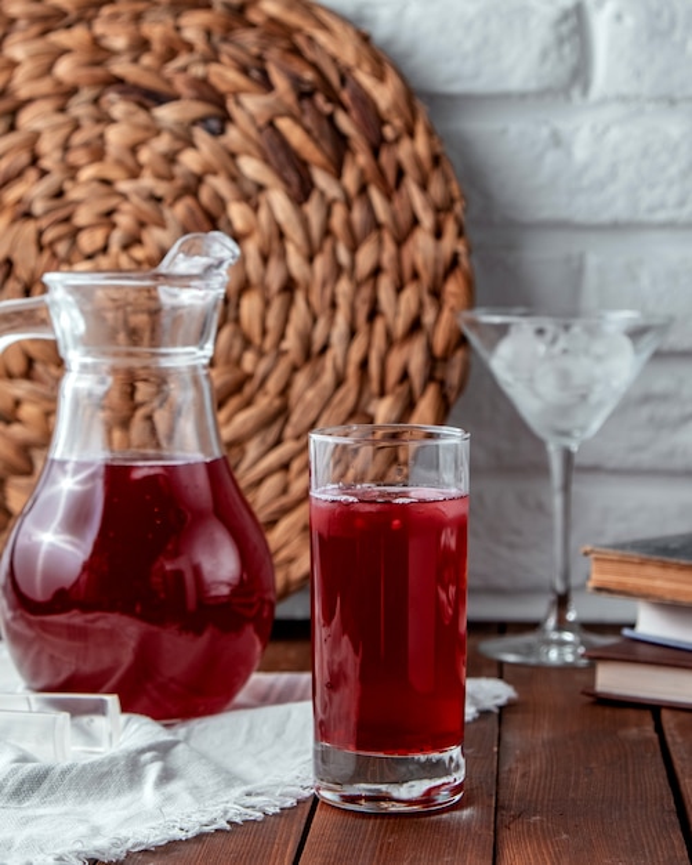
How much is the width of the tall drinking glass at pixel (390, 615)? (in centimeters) About 5.9 cm across.
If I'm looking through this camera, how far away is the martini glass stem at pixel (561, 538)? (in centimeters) About 118.4 cm.
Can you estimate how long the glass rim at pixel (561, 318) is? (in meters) That's around 0.108 m.
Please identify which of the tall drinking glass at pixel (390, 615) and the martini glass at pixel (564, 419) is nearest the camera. That would be the tall drinking glass.
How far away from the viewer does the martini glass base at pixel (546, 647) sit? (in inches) Close to 45.6 in.
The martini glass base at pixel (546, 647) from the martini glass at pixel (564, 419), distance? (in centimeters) 11.3 cm
